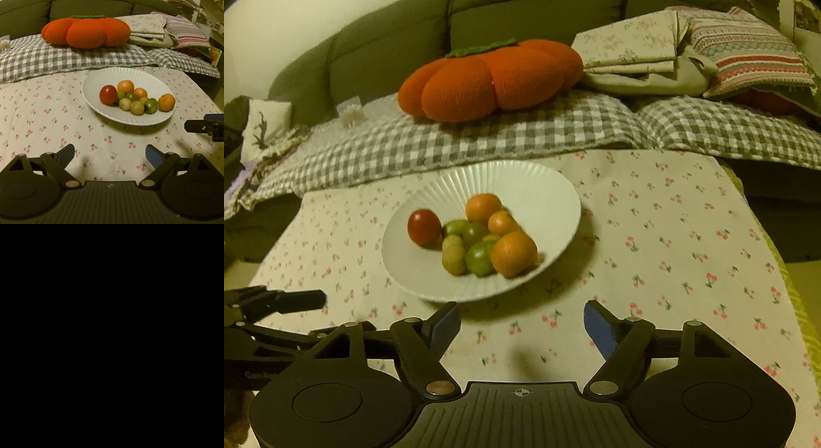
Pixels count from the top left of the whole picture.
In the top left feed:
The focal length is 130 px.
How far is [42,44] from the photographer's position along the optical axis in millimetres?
406

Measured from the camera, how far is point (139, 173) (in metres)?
0.183

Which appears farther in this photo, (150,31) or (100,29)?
(150,31)

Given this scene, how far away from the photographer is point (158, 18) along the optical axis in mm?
554

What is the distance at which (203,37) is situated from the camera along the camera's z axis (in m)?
0.541

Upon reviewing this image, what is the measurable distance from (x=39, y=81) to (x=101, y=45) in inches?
9.72

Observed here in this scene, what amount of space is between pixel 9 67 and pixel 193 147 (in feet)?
1.830

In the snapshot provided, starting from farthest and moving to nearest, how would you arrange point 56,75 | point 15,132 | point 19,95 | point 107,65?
point 107,65, point 56,75, point 19,95, point 15,132

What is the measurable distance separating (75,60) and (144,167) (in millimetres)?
351

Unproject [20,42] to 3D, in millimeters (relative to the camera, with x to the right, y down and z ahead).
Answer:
(-499, -388, 496)

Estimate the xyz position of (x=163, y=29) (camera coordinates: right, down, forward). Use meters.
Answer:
(0.263, -0.426, 0.526)

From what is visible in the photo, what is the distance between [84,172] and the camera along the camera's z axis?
175mm

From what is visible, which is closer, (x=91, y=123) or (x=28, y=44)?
(x=91, y=123)

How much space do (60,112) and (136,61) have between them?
32.3 centimetres

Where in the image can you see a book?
[215,56]

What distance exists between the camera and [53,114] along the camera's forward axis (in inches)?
9.87

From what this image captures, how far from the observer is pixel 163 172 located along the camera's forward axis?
7.0 cm

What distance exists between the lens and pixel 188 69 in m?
0.527
